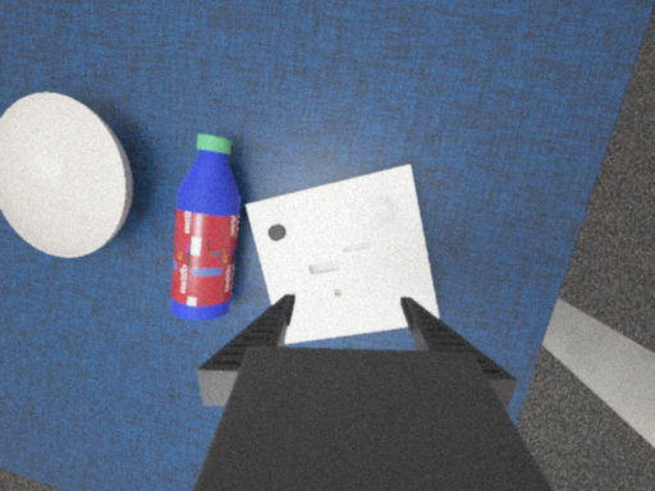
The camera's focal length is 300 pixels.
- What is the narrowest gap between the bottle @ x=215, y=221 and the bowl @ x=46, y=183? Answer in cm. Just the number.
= 5
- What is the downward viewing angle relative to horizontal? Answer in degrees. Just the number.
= 76
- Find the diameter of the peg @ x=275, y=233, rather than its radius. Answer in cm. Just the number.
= 2
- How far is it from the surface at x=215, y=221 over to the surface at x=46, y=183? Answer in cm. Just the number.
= 24
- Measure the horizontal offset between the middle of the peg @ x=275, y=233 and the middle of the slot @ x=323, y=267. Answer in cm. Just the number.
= 6
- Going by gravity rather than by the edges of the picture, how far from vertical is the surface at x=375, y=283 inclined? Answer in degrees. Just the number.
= 90
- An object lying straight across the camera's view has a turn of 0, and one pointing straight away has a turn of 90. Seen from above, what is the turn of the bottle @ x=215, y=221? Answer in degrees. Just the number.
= 81
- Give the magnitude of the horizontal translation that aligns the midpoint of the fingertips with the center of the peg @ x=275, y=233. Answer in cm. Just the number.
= 9
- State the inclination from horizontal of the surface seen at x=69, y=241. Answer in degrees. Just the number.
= 48
